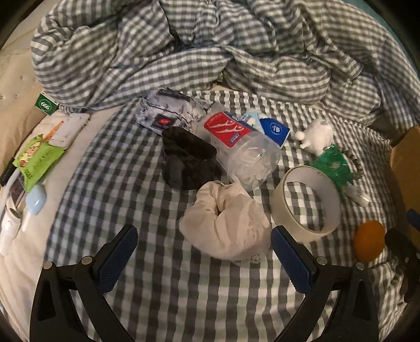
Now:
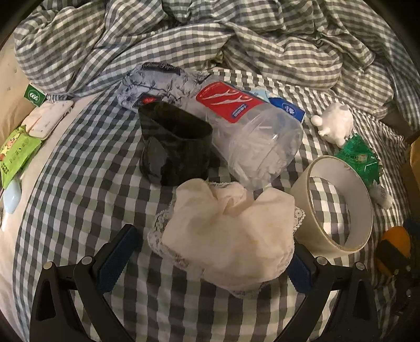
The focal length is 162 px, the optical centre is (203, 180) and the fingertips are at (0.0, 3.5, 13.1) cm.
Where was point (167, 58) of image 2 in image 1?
[175, 80]
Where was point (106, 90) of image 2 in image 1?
[123, 108]
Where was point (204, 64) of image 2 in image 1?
[207, 85]
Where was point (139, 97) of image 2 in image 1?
[156, 118]
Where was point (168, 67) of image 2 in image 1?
[180, 95]
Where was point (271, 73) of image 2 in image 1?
[265, 92]
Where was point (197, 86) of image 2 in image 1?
[203, 112]
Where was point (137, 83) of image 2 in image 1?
[152, 105]
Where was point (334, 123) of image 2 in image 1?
[313, 137]
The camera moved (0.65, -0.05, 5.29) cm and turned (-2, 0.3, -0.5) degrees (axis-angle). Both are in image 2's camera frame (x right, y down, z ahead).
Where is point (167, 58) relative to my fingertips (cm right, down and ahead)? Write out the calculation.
Match in image 1: (175, 80)
Lens distortion: too large to triangulate
Depth by eye ≈ 21.0 cm
Right of the camera ≈ -6.0 cm
Down from the camera ≈ -20.3 cm
From the fingertips = (right, down, depth) - fingertips = (-6.0, -20.3, 21.0) - (0.0, 3.5, 13.1) = (-6.0, -23.8, 7.9) cm
If I closed now, would that point be between the fingertips? no
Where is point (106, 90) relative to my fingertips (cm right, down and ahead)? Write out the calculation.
Match in image 1: (123, 108)
Lens distortion: too large to triangulate
Depth by eye ≈ 20.0 cm
Right of the camera ≈ -15.9 cm
Down from the camera ≈ -14.6 cm
From the fingertips = (right, down, depth) - fingertips = (-15.9, -14.6, 20.0) - (0.0, 3.5, 13.1) = (-15.9, -18.1, 6.9) cm
If I closed now, would that point be between the fingertips? no
